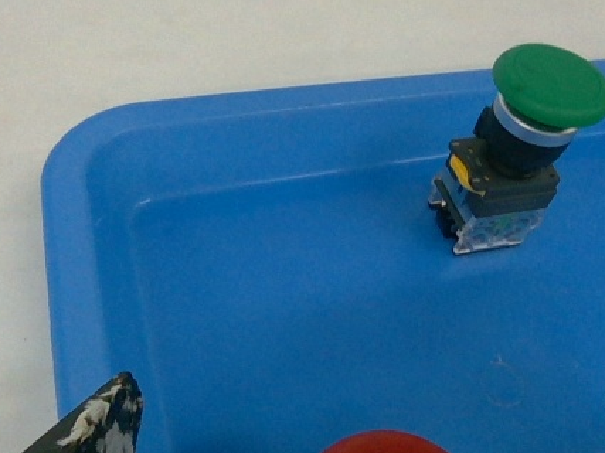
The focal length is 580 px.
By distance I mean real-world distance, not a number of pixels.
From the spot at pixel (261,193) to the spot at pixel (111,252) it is 6.7 centimeters.
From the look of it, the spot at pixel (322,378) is 18.8 centimeters from the camera.
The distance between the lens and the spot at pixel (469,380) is 19.3 centimeters.
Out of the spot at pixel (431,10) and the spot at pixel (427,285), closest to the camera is the spot at pixel (427,285).
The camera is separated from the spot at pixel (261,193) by 23.3 centimeters.
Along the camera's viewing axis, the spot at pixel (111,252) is 18.9 centimeters out.
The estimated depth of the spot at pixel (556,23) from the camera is 36.1 centimeters.
